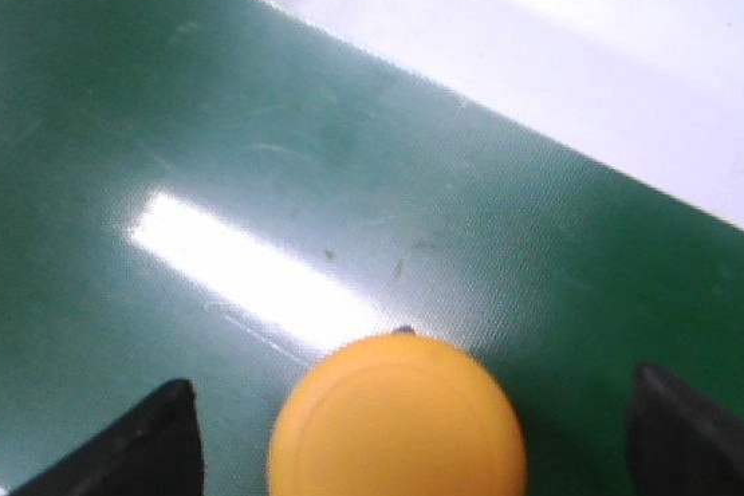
Prompt: Distance between end-effector fingertips and the yellow button? No need to be exact.
Response: 0.02 metres

